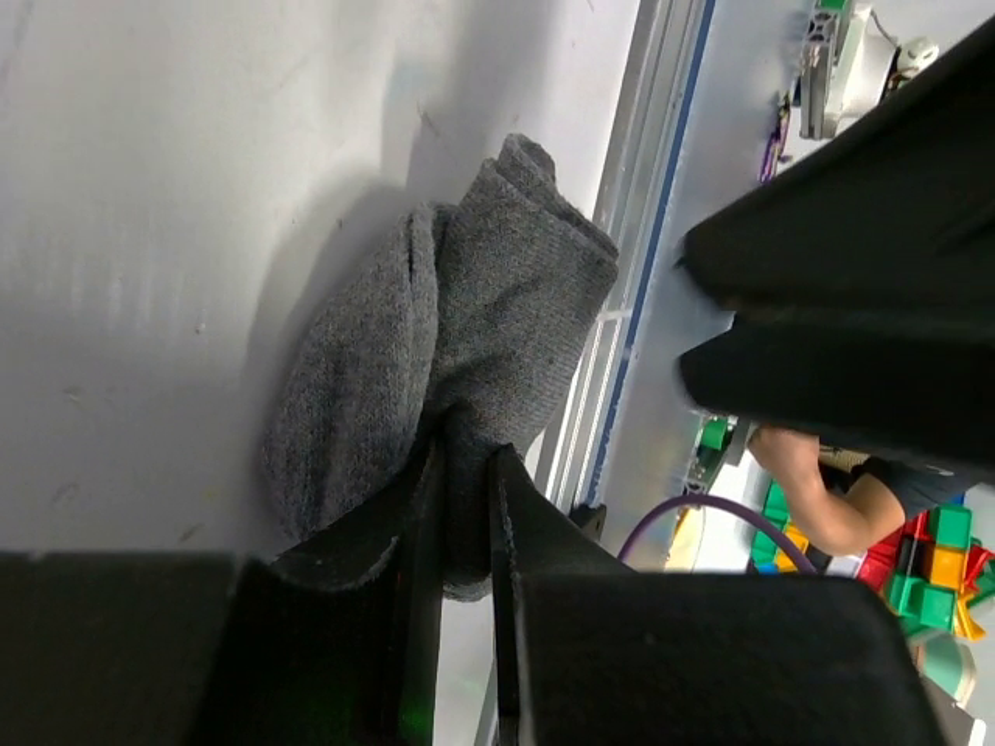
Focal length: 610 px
Check whether the width of the plain grey fabric sock located at 344,428 is under 10 millimetres.
no
Figure out the length of the plain grey fabric sock located at 344,428. I need it in millimeters. Tell me briefly.
73 millimetres.
